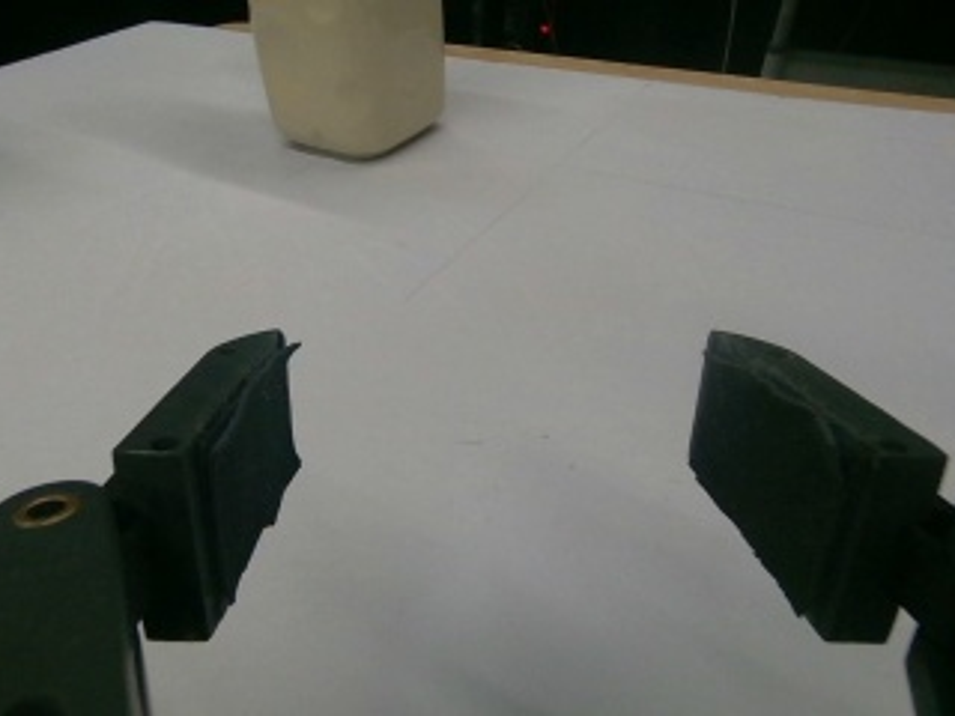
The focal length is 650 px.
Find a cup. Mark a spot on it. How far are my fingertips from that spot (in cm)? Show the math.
Where the fingertips would meet: at (491, 395), depth ≈ 11.2 cm
Cup: at (350, 70), depth ≈ 30.8 cm
Ahead = object depth - fingertip depth = 30.8 - 11.2 = 19.6 cm
Right of the fingertips ≈ -5.2 cm
Down from the fingertips ≈ -14.4 cm
Distance = √(ahead² + right² + down²) = √(19.6² + (-5.2)² + (-14.4)²) = 24.9 cm
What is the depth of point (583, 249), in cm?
26.3
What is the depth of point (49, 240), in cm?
29.7
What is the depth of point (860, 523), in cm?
6.9
